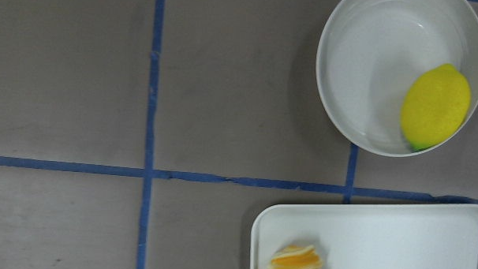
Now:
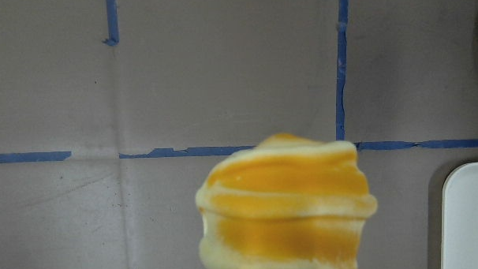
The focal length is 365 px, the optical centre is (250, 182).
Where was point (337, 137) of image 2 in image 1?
[145, 163]
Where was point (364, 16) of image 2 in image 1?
[177, 47]
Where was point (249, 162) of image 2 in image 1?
moved
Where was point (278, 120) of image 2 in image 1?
[84, 138]
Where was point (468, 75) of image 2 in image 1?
[284, 117]
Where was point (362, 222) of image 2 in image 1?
moved
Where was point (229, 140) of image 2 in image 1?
[32, 152]
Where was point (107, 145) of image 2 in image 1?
out of view
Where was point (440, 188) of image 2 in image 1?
[250, 225]
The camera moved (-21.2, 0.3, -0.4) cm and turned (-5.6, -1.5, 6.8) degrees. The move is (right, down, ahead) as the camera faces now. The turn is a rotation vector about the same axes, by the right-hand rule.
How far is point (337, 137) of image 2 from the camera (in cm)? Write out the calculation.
Same point in image 1: (145, 163)
Lens distortion: small
With the camera's turn undone = (145, 163) rotated by (5.6, 1.5, -6.8) degrees = (151, 139)
Parallax in x = 151 - 337 = -186 px
Pixels from centre = 151 - 250 = -99 px
Depth = (focal length * move right - pixels from centre * move ahead) / parallax = (365 * (-21.2) - (-99) * (-0.4)) / (-186) = (-7738 - 39.6) / (-186) = -7777.6 / (-186) = 41.8 cm
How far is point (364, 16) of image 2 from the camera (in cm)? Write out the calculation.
Same point in image 1: (177, 47)
Lens distortion: small
With the camera's turn undone = (177, 47) rotated by (5.6, 1.5, -6.8) degrees = (166, 15)
Parallax in x = 166 - 364 = -198 px
Pixels from centre = 166 - 250 = -84 px
Depth = (focal length * move right - pixels from centre * move ahead) / parallax = (365 * (-21.2) - (-84) * (-0.4)) / (-198) = (-7738 - 33.6) / (-198) = -7771.6 / (-198) = 39.3 cm
